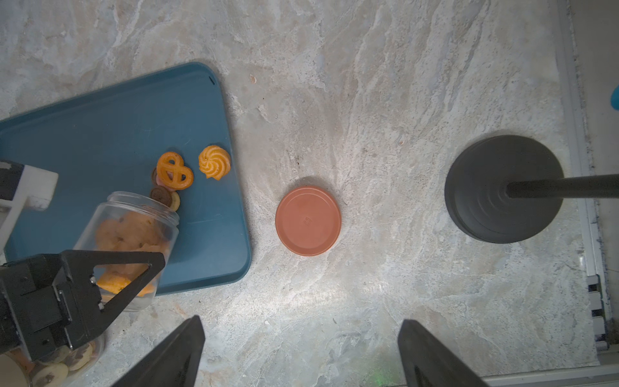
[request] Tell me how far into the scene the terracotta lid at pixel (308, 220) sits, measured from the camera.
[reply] About 26.8 cm from the camera.
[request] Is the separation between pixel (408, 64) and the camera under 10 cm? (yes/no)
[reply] no
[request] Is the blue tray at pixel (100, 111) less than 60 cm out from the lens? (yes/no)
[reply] yes
